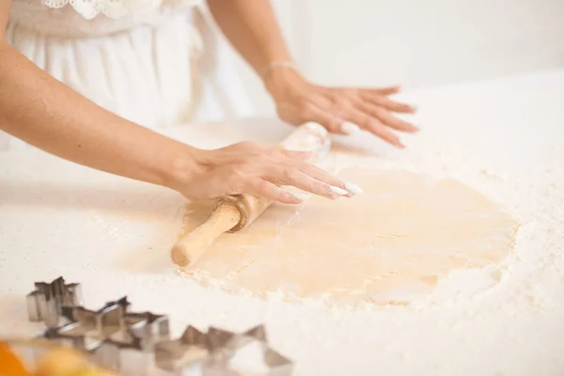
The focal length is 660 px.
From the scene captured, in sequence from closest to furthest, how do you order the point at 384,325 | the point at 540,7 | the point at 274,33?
the point at 384,325
the point at 274,33
the point at 540,7

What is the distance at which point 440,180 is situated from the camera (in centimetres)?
106

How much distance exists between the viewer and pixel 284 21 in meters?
2.44

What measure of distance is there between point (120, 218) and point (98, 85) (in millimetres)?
407

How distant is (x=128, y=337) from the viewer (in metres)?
0.63

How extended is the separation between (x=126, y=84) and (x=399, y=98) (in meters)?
0.57

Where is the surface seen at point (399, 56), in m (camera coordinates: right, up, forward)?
(0.44, 0.49, 2.44)

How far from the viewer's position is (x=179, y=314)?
729 mm

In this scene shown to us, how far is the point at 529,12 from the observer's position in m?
2.22

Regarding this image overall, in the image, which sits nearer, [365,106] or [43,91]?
[43,91]

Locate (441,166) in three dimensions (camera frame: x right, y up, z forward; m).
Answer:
(0.27, 0.04, 1.11)

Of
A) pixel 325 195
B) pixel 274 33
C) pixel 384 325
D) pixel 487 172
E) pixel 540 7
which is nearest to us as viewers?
pixel 384 325

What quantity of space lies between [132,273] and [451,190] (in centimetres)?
51

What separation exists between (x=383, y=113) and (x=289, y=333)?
620 mm

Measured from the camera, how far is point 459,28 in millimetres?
2340

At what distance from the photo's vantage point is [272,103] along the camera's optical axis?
2.62m

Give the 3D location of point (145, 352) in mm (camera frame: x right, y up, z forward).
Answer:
(-124, -150, 595)

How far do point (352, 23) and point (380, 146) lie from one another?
1316mm

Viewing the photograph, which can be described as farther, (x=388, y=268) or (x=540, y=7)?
(x=540, y=7)

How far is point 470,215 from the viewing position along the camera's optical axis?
0.94m

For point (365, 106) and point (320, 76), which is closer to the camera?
point (365, 106)

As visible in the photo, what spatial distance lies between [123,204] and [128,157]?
0.32 ft

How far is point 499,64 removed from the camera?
235 centimetres
